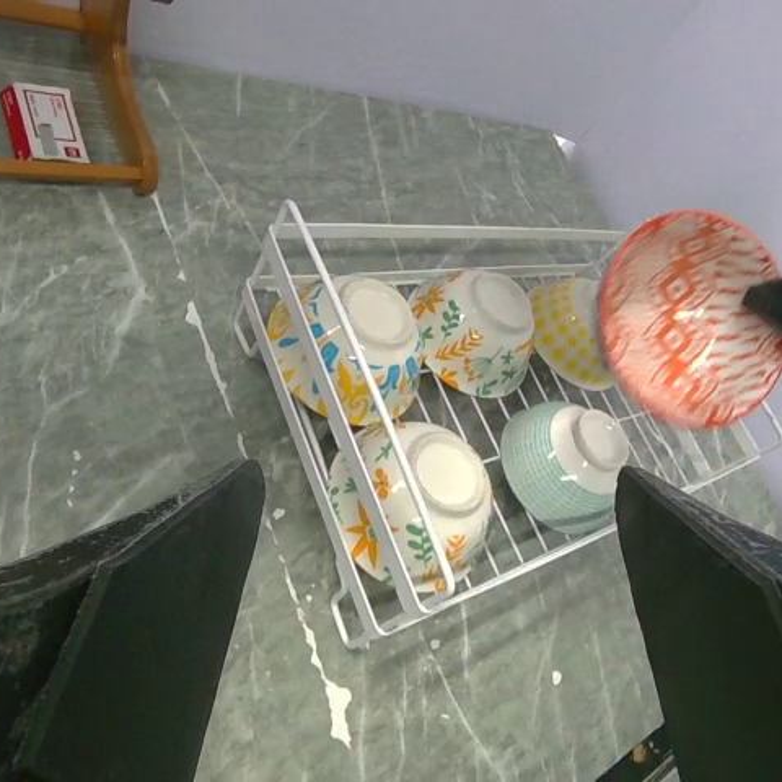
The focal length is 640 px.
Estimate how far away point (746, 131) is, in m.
0.771
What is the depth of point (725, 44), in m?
0.778
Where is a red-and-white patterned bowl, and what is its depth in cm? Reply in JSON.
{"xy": [688, 318], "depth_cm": 34.9}
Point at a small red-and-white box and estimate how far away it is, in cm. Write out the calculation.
Position in the image: (46, 119)
Edges: (10, 133), (75, 116)
Size in pixels = √((75 - 10)² + (133 - 116)²) = 67 px
True size ≈ 4.6 cm
Distance from the camera = focal length × true size / size in pixels = 640 × 4.6 / 67 = 43.9 cm
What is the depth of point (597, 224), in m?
0.868
